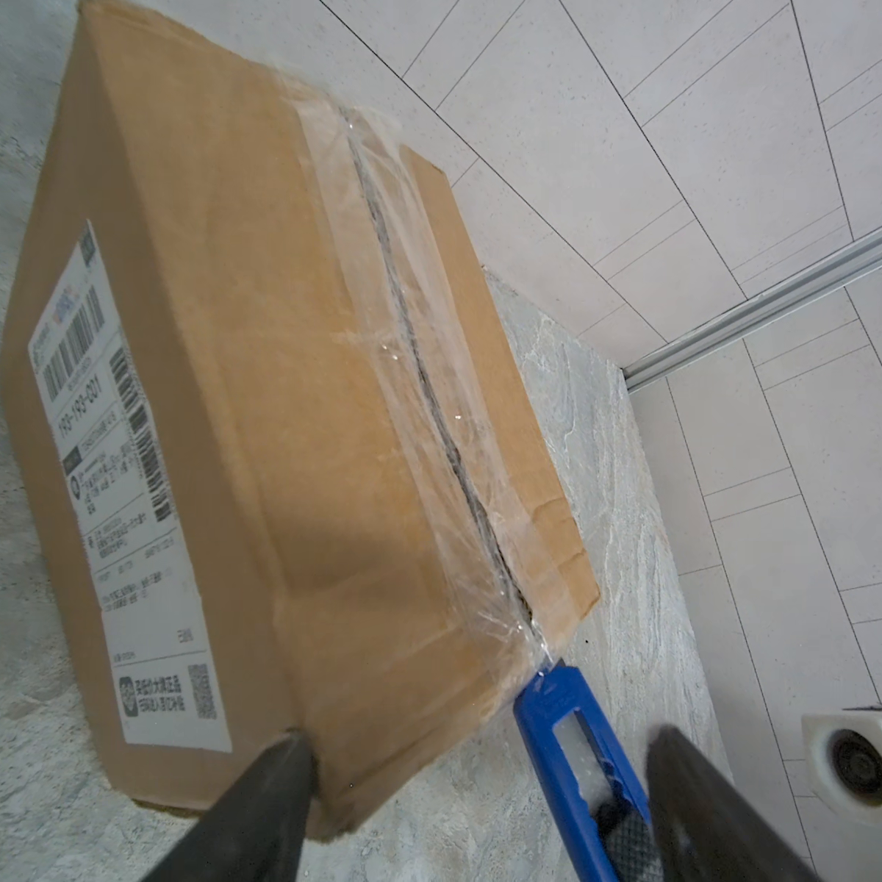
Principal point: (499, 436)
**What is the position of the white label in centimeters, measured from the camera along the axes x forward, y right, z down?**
(13.4, -10.6, -2.3)

